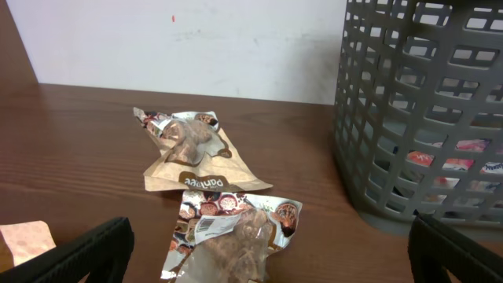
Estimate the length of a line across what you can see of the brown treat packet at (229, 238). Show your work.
Real span ≈ 12.1 cm
Edge pixels: (172, 235), (289, 242)
Span in pixels = sqrt((289 - 172)^2 + (242 - 235)^2) = 117 px
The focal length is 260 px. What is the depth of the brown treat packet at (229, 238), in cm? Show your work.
Distance = focal length * real span / span in pixels = 260 * 12.1 / 117 = 26.9 cm
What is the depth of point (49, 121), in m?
0.476
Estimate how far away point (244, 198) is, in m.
0.294
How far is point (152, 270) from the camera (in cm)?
24.9
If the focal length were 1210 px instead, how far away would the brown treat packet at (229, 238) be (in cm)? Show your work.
Distance = focal length * real span / span in pixels = 1210 * 12.1 / 117 = 125.1 cm
